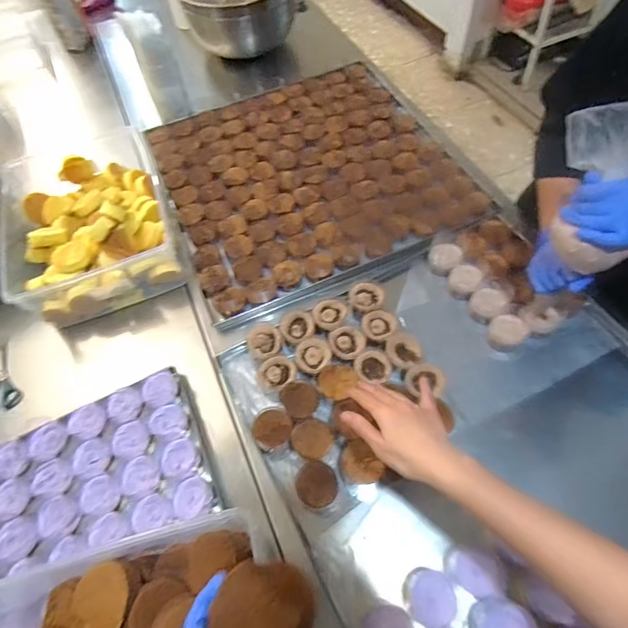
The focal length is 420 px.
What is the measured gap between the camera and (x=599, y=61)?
0.628m

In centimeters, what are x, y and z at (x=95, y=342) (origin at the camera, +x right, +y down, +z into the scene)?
(-39.1, 5.1, 75.8)

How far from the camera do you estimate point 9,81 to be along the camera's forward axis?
3.900 ft

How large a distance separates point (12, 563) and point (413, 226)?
82.0 centimetres

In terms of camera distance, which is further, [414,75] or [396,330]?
[414,75]

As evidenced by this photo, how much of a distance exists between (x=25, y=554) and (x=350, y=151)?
2.980 feet

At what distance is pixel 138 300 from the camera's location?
0.793m

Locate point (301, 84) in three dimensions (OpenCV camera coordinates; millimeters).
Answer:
(-30, -576, 1063)

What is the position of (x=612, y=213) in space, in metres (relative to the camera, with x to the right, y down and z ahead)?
(0.344, -0.115, 0.488)

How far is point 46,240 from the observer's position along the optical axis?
0.768 meters

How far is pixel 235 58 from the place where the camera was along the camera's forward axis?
117.7 cm

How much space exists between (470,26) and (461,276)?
6.128 ft

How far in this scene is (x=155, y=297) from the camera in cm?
79.4

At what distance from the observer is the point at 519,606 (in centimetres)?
50.4

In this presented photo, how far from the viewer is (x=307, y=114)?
996 millimetres

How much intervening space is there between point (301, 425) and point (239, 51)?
3.455 ft

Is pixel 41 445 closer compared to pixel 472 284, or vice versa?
pixel 41 445

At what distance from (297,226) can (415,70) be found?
78.46 inches

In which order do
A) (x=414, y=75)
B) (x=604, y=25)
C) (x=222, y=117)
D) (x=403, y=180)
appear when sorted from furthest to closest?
(x=414, y=75) → (x=222, y=117) → (x=403, y=180) → (x=604, y=25)

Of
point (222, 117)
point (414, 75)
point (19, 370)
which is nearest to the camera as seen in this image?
point (19, 370)

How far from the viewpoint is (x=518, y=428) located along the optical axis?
651 millimetres

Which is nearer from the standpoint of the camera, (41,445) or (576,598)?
(576,598)

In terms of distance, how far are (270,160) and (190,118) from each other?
0.262m
